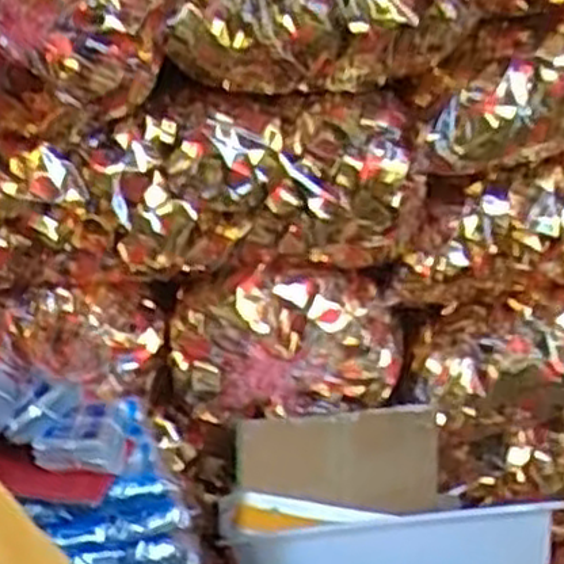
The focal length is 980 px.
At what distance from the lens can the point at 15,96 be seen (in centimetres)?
106.7

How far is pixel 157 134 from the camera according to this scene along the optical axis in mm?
1180

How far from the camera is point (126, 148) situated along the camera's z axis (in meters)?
1.156

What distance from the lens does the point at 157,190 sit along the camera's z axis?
1137 millimetres

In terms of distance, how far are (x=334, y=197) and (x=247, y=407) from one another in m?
0.277

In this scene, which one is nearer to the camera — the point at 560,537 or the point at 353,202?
the point at 353,202

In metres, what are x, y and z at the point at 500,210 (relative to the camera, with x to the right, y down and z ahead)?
(0.273, -0.088, 1.254)

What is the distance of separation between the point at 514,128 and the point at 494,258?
0.546 ft

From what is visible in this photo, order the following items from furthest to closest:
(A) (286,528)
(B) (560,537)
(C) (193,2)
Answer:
1. (B) (560,537)
2. (C) (193,2)
3. (A) (286,528)

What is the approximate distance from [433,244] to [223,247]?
0.915 feet

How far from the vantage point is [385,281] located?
1.262m

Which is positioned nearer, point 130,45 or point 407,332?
point 130,45

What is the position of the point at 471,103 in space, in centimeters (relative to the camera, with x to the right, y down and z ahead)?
(22.4, -21.2, 119.9)

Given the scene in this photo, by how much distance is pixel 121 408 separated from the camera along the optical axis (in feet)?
3.771

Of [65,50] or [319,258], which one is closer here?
[65,50]

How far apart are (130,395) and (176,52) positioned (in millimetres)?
415

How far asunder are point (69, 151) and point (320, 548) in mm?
529

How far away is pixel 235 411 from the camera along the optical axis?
3.977ft

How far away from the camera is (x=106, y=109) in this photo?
1.096 metres

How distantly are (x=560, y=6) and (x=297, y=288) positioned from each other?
46.1cm

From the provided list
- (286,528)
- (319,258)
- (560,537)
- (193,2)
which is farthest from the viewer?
(560,537)

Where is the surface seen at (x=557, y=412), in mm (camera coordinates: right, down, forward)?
(364, 174, 1315)

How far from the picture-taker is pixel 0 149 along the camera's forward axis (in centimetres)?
112.0
